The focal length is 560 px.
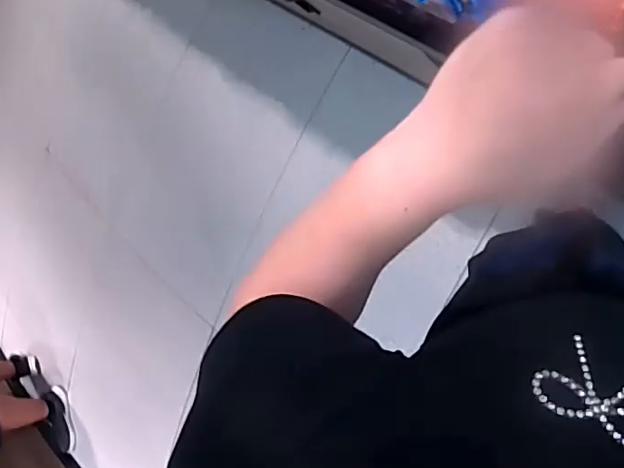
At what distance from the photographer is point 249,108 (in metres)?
1.751

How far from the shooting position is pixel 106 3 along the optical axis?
7.320 ft

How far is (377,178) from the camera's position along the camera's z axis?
0.888ft

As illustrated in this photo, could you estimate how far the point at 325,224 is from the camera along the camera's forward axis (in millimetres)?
296

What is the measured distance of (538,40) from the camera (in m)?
0.223

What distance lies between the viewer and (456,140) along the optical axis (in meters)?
0.236

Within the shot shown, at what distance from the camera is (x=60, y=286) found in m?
2.361

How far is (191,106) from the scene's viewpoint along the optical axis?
1.860 metres
